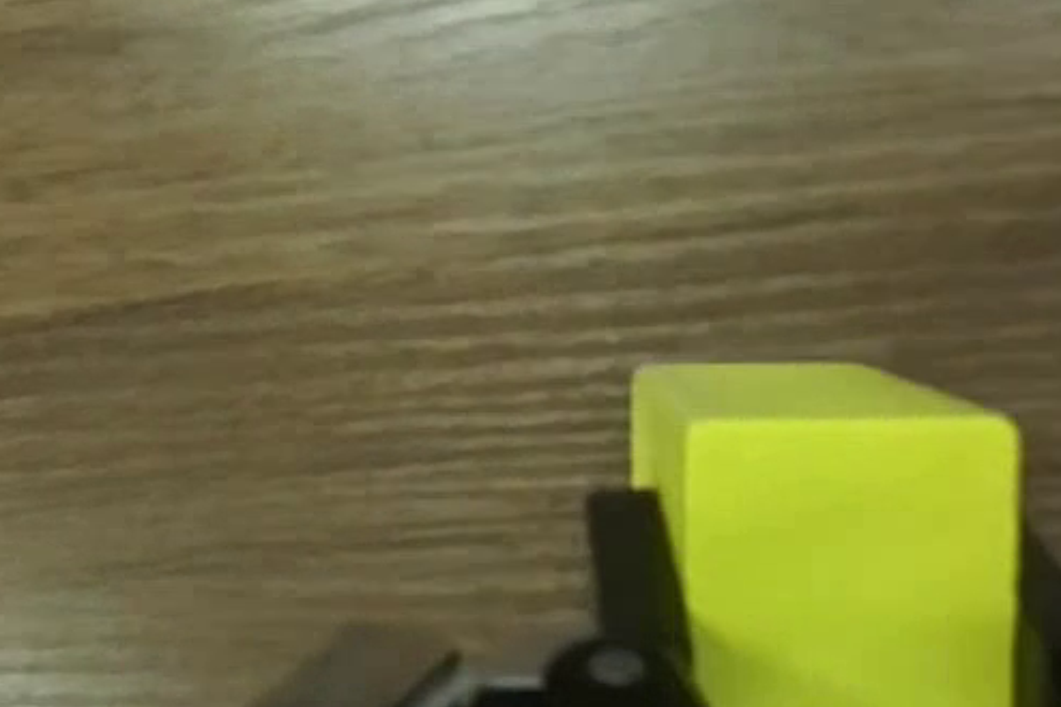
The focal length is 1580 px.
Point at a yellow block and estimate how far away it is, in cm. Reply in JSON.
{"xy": [838, 475], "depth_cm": 14.5}
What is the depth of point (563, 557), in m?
0.223
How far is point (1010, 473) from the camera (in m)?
0.145
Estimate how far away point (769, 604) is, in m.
0.146
